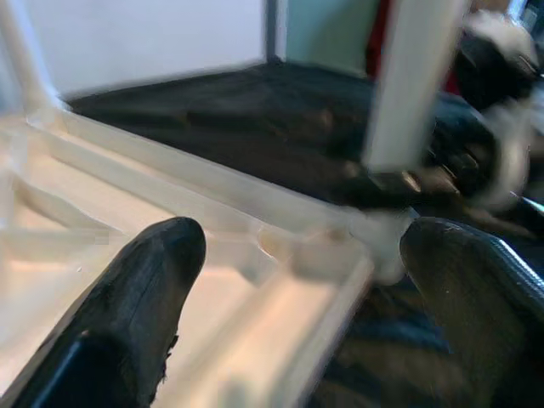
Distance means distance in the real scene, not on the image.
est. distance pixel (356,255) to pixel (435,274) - 144 millimetres
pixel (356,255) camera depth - 228 millimetres
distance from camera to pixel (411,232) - 98 millimetres
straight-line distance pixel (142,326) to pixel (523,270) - 71 millimetres
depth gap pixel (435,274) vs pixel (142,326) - 22 millimetres
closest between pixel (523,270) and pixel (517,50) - pixel (523,270)
